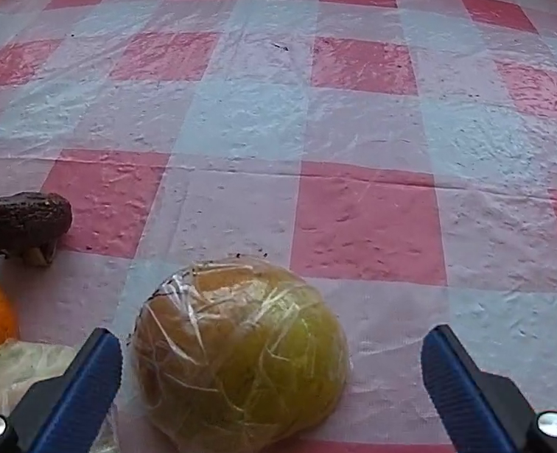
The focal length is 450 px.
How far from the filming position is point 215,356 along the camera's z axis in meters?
0.106

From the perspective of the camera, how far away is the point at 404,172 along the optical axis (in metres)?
0.188

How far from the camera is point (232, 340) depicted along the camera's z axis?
0.355 feet

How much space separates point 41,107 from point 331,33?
7.00 inches

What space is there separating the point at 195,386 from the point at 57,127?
16.8 cm

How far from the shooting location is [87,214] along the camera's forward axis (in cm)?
17.5

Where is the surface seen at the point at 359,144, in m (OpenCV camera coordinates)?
(0.036, -0.037, 0.199)

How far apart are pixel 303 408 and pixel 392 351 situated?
4.1cm

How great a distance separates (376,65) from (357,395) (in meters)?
0.182

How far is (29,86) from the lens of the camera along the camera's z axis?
237 millimetres

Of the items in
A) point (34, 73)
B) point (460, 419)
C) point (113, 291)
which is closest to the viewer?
point (460, 419)

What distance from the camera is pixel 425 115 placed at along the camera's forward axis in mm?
212

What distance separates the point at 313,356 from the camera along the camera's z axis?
0.112 meters

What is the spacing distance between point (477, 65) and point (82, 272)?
242mm

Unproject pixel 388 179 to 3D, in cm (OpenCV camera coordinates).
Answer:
(4.6, -2.0, 18.6)

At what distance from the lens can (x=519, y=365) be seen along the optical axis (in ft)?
0.439

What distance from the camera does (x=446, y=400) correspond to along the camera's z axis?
98 millimetres

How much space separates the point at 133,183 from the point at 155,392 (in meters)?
0.101

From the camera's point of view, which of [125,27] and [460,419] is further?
[125,27]

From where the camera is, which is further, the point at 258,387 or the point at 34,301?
the point at 34,301

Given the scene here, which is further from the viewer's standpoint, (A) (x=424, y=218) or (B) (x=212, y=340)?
(A) (x=424, y=218)

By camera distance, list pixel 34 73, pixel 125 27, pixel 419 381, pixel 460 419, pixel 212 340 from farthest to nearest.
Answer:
pixel 125 27, pixel 34 73, pixel 419 381, pixel 212 340, pixel 460 419

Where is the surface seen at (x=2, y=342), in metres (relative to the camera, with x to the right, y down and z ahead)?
(-0.085, 0.036, 0.118)
